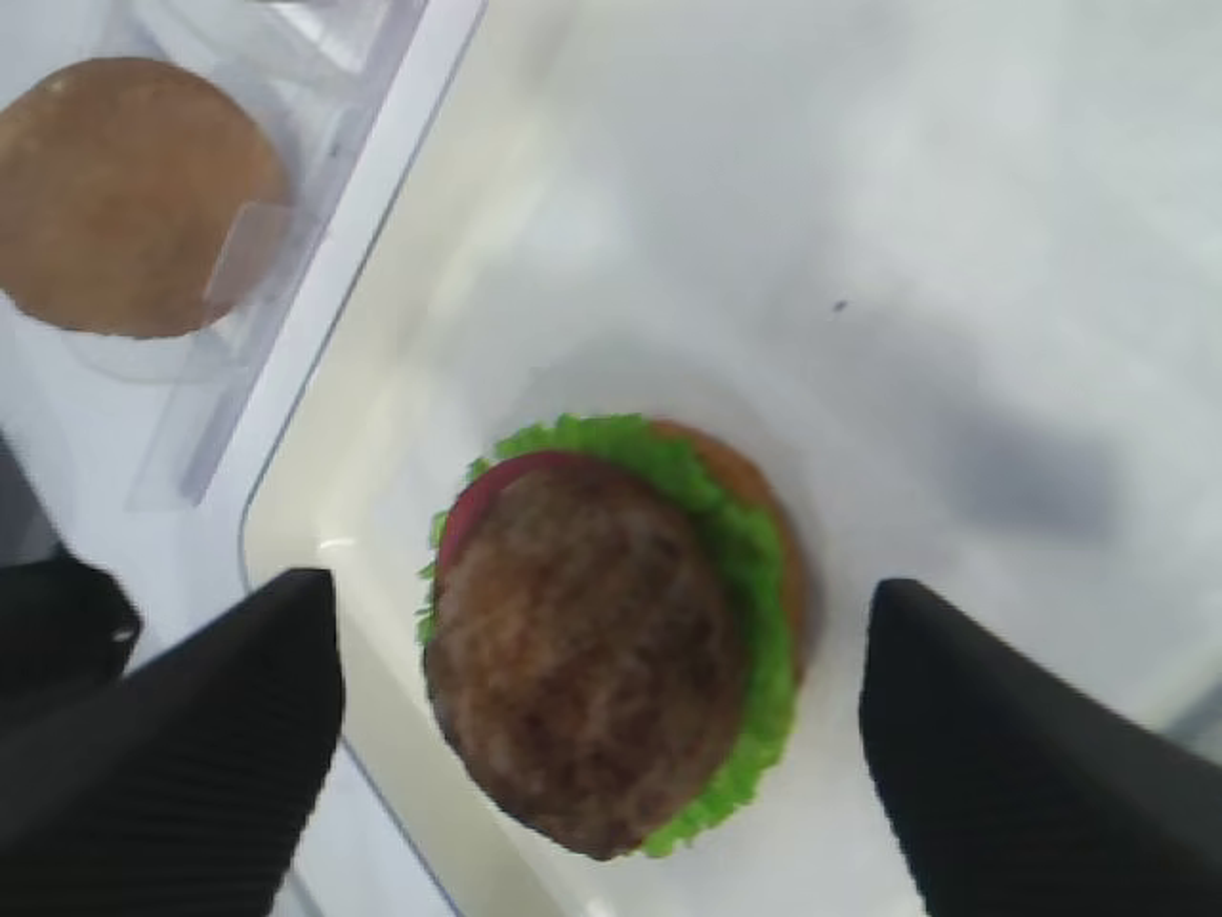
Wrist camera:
Operator: is the patty at <587, 654> thinner than 3 cm across
Answer yes or no.
Robot: No.
